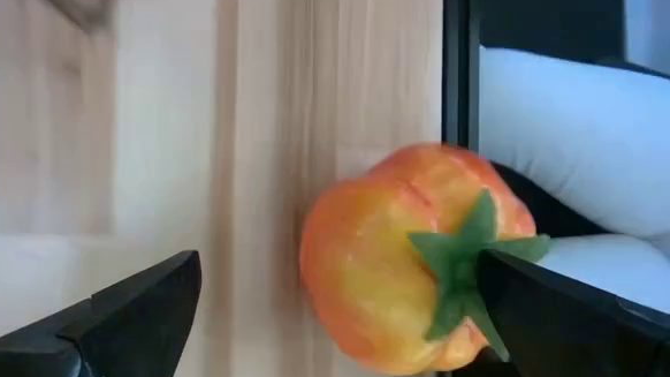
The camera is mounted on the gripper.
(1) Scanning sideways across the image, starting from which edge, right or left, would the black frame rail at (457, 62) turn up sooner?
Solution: Right.
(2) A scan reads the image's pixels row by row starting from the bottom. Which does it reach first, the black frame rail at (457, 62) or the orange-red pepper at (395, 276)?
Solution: The orange-red pepper.
